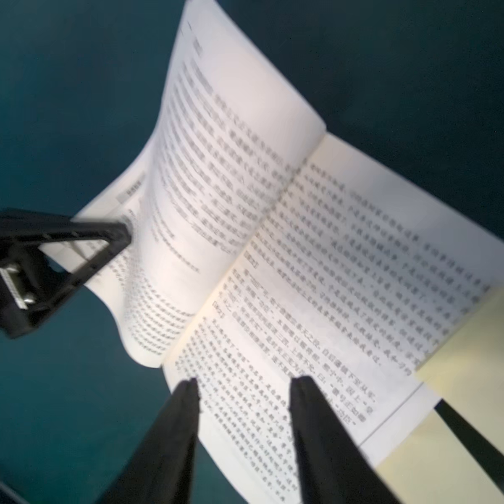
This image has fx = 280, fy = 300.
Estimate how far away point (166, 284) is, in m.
0.19
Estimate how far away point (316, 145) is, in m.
0.15
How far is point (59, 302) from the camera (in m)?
0.18
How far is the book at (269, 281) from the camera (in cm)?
17.0
